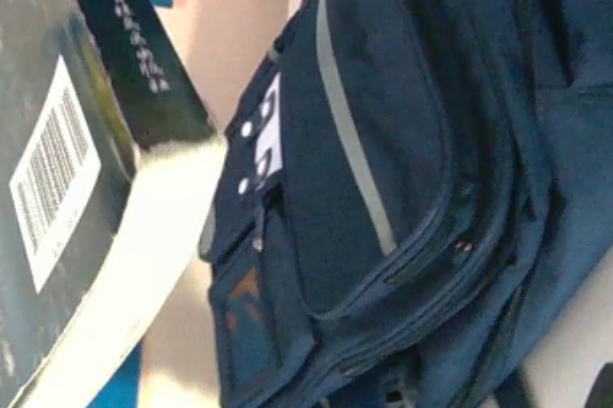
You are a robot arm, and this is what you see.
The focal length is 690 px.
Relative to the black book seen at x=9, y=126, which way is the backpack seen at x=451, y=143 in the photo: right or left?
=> right
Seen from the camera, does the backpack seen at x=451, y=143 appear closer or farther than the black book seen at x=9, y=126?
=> farther
